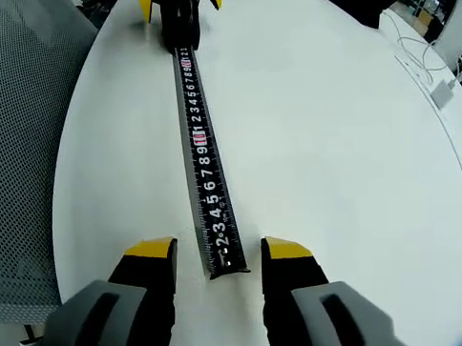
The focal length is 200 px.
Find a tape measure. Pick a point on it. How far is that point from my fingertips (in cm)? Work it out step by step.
Where the fingertips would meet: at (219, 237), depth ≈ 12.5 cm
Tape measure: at (219, 239), depth ≈ 12.2 cm
Forward = object depth - fingertip depth = 12.2 - 12.5 = -0.3 cm
Right of the fingertips ≈ 0.0 cm
Down from the fingertips ≈ 0.0 cm
Straight-line distance = √(forward² + right² + down²) = √((-0.3)² + 0.0² + 0.0²) = 0.3 cm
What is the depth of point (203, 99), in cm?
18.6
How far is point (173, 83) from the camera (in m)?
0.207
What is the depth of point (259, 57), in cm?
22.9
